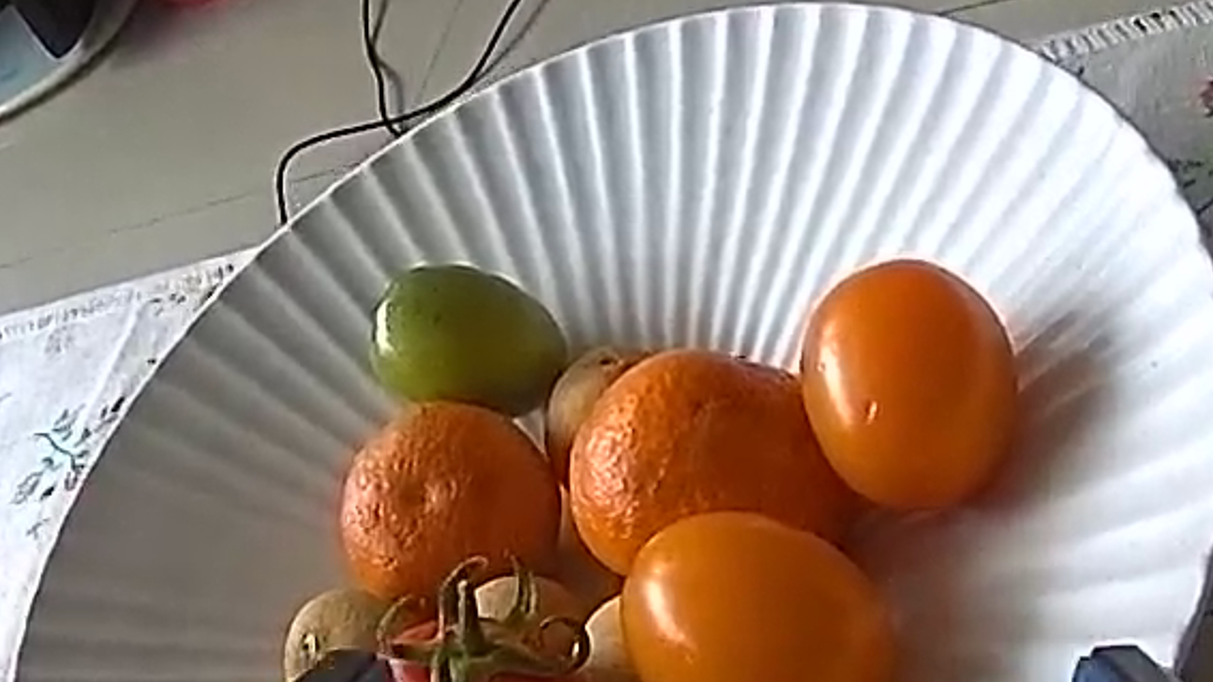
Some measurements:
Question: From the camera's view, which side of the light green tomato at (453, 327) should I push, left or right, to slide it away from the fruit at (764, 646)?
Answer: right

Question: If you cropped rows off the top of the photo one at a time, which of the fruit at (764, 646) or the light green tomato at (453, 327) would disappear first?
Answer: the light green tomato

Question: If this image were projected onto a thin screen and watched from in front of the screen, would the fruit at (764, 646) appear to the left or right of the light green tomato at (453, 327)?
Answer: right

